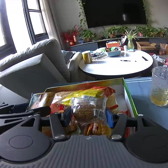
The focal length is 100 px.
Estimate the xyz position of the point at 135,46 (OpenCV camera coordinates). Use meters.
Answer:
(1.209, -0.909, 1.918)

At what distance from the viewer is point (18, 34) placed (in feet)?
3.897

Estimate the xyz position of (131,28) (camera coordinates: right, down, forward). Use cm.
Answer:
(117.0, -142.5, 191.8)

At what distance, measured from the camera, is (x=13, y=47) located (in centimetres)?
105.0

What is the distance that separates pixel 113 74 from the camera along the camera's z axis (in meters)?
0.625

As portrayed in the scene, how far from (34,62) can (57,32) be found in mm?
2009

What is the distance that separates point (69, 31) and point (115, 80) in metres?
2.359

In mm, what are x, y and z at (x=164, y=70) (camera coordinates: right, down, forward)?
(235, -41, 204)

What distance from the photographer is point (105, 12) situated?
5.934ft

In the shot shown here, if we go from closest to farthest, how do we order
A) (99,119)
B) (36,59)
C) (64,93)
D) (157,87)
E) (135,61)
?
(99,119) → (157,87) → (64,93) → (36,59) → (135,61)

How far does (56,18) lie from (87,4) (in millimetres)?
838

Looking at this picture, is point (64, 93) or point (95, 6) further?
point (95, 6)

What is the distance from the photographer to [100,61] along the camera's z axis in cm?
89.1

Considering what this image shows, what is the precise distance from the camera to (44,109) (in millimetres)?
147

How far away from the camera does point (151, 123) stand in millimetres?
63

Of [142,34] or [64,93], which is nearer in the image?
[64,93]

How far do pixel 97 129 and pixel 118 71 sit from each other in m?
0.538

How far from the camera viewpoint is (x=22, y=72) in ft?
1.599

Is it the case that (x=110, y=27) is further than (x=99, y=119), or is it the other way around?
(x=110, y=27)

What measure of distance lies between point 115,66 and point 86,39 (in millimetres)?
1672

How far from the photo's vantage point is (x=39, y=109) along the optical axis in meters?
0.140

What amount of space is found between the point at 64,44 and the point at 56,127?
8.049 ft

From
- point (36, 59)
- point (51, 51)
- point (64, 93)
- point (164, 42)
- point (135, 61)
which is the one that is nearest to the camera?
point (64, 93)
